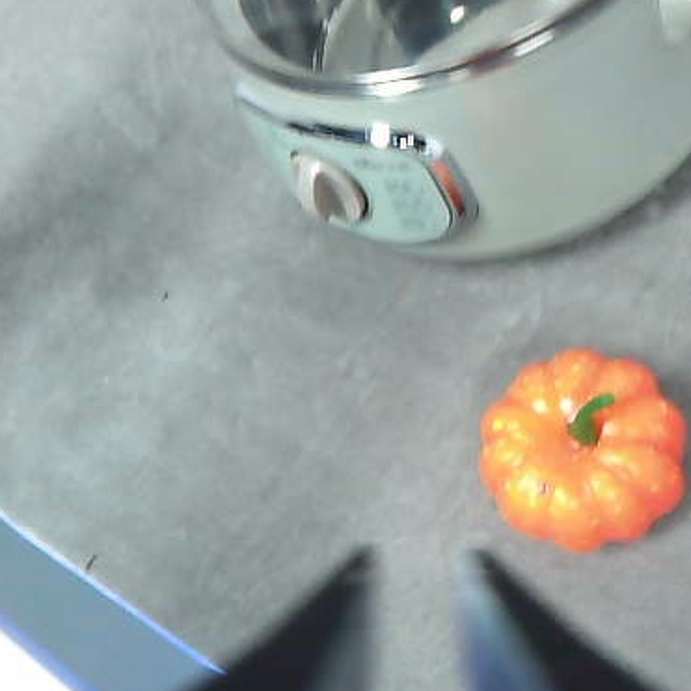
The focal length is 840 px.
Width-wise, the pumpkin comes in at 8.2 cm.
The pot appears at a camera distance of 33.3 cm.
The estimated distance from the pot at (555, 127) to the pumpkin at (583, 447) is 12.7 cm.
